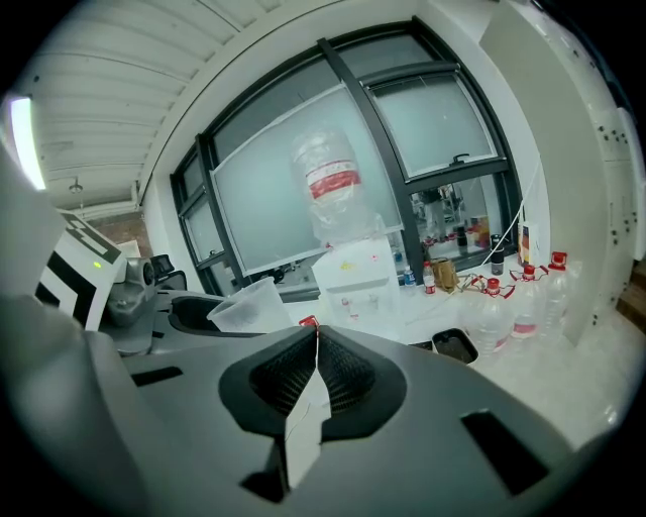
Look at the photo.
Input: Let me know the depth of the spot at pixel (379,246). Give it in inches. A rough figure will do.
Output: 20 inches
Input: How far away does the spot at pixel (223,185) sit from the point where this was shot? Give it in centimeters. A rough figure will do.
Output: 140 centimeters
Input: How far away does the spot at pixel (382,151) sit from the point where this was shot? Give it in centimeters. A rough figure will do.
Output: 84 centimeters
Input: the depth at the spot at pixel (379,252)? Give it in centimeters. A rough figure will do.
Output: 48 centimeters
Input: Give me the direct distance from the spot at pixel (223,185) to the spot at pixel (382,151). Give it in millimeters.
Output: 1554 millimeters
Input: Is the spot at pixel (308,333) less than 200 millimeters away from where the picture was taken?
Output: yes
